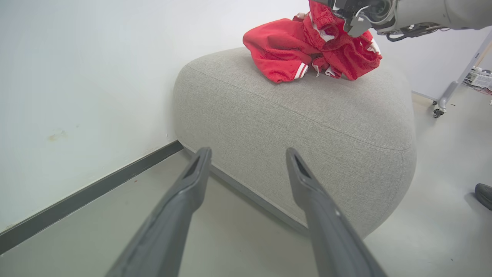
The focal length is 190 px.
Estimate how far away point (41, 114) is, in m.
0.33
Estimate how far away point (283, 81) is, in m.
0.38
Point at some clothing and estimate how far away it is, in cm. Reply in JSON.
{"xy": [292, 54], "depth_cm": 37.8}
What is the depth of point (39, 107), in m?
0.33
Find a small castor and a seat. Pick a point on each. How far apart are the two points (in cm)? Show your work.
Small castor: at (437, 112), depth ≈ 124.0 cm
Seat: at (307, 127), depth ≈ 32.9 cm
Difference across the image ≈ 122.7 cm
Depth difference = 124.0 - 32.9 = 91.1 cm
Total distance = √(difference across the image² + depth difference²) = √(122.7² + 91.1²) = 152.8 cm
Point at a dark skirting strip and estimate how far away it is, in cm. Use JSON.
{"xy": [96, 192], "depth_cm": 49.6}
